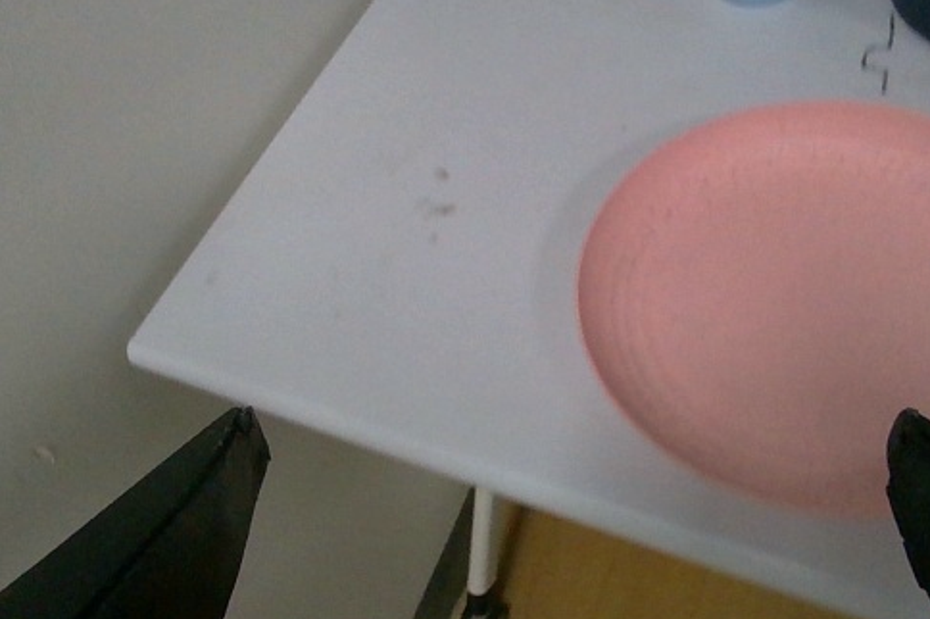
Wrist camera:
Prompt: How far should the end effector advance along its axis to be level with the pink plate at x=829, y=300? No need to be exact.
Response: roughly 24 centimeters

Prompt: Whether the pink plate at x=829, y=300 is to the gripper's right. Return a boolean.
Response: true

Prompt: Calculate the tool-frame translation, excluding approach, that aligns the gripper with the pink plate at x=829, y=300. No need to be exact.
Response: 16 centimeters right, 14 centimeters down

